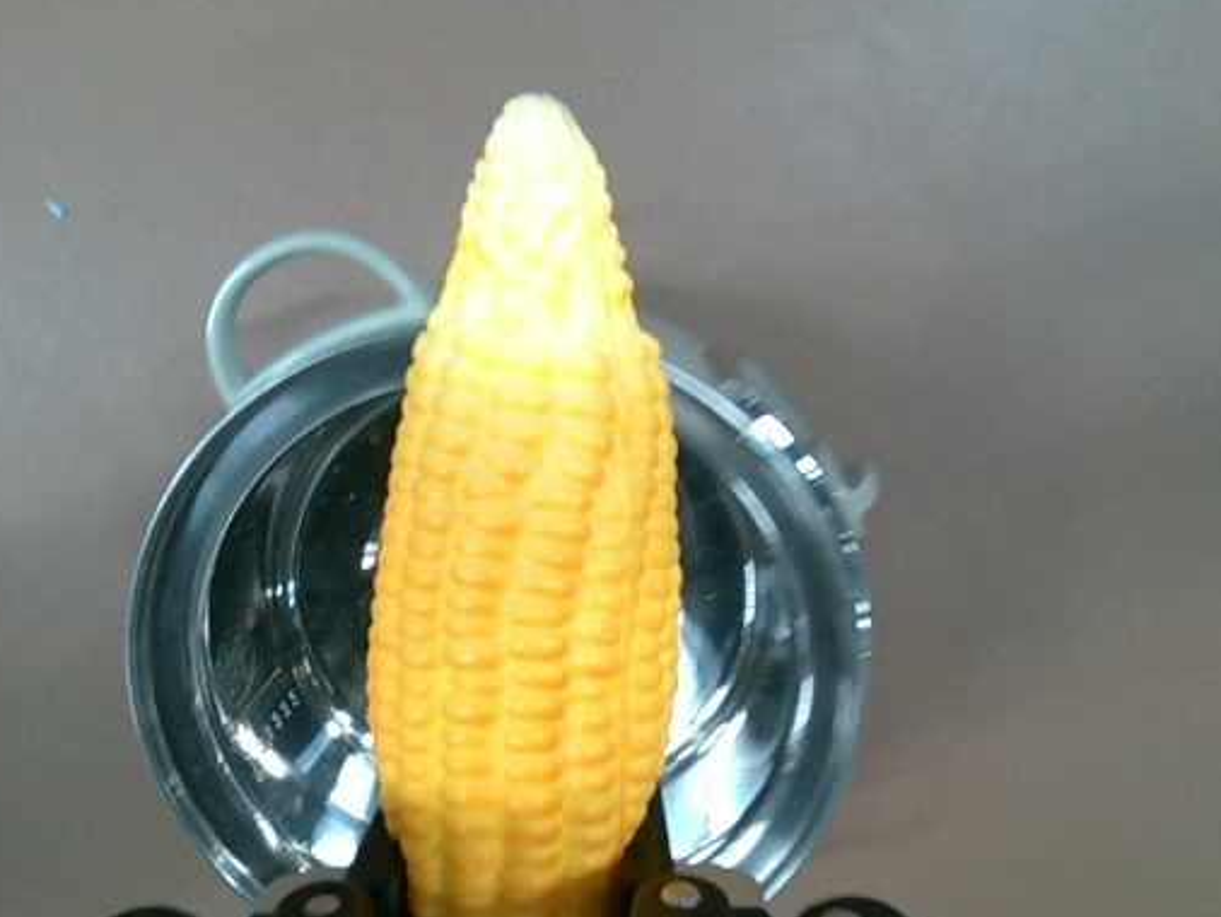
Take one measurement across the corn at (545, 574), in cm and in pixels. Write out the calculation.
True span ~ 4.3 cm
Edges: (377, 574), (679, 574)
Span in pixels = 679 - 377 = 302 px
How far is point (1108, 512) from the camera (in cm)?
40.6
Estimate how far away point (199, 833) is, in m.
0.303
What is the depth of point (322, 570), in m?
0.374
